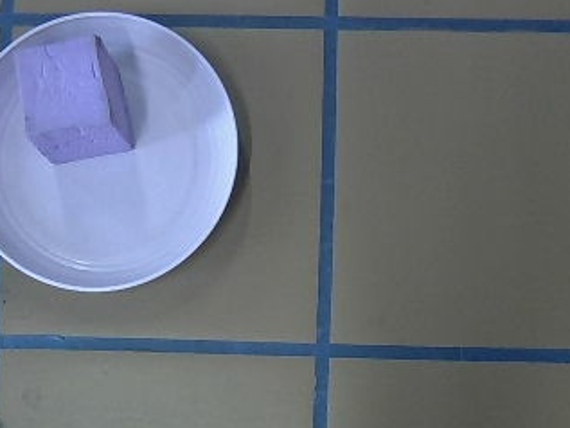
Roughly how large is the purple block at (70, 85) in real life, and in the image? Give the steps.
Actual size ≈ 7.9 cm
Endpoints: (62, 41), (84, 158)
Size in pixels = √((84 - 62)² + (158 - 41)²) = 119 px
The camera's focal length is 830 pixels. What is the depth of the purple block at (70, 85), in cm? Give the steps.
Distance = focal length · actual size / size in pixels = 830 · 7.9 / 119 = 55.1 cm
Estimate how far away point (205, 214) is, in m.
0.583
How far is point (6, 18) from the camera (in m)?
0.616
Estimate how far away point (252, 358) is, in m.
0.596
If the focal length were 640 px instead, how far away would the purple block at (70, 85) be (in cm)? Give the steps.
Distance = focal length · actual size / size in pixels = 640 · 7.9 / 119 = 42.5 cm
